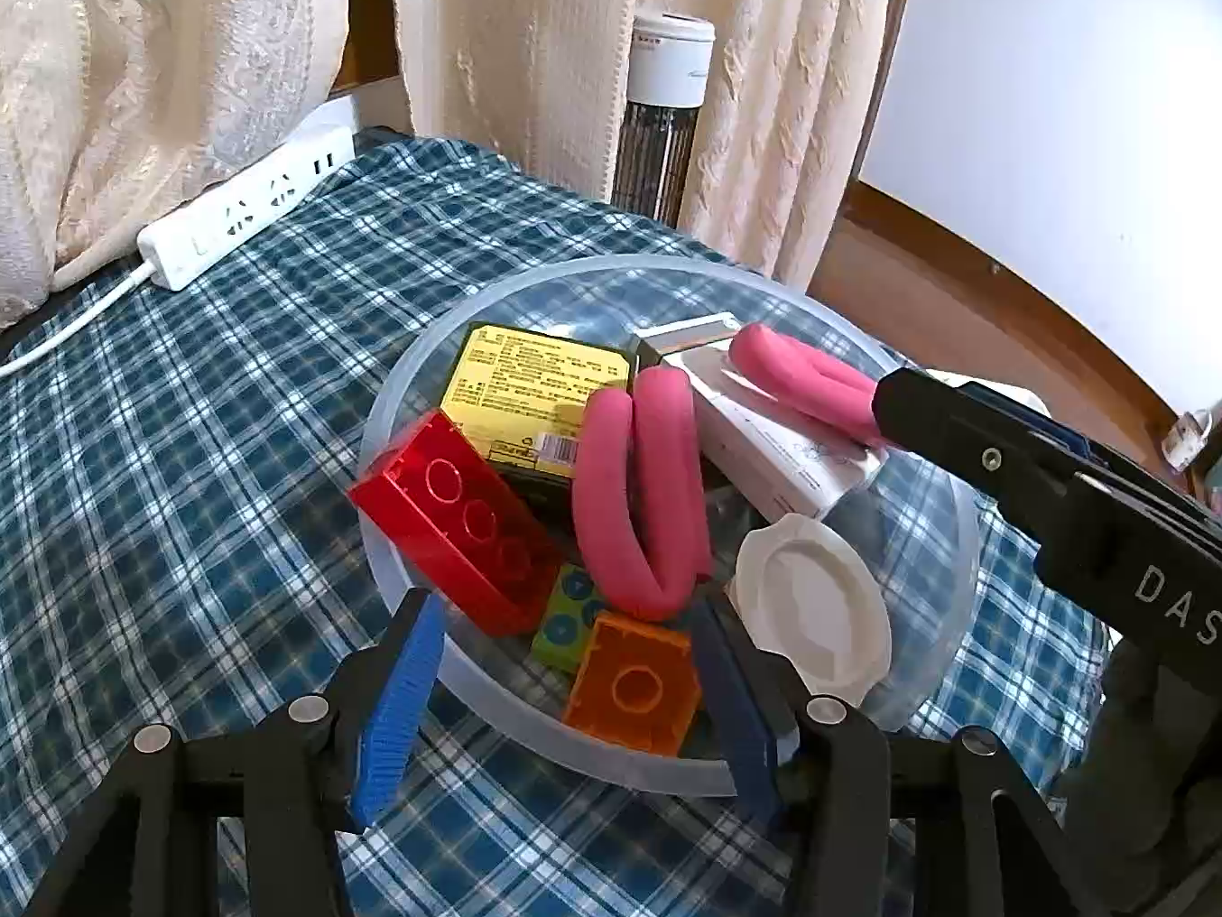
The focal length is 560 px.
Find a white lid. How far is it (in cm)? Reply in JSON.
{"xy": [815, 612], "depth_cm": 15.0}
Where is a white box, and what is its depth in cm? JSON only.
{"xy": [779, 449], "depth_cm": 18.5}
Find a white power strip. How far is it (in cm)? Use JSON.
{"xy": [246, 206], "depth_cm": 30.7}
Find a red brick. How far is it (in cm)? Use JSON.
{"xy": [463, 522], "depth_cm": 15.0}
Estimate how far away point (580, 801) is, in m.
0.14
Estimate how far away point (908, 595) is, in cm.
18.3
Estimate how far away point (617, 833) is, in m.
0.13
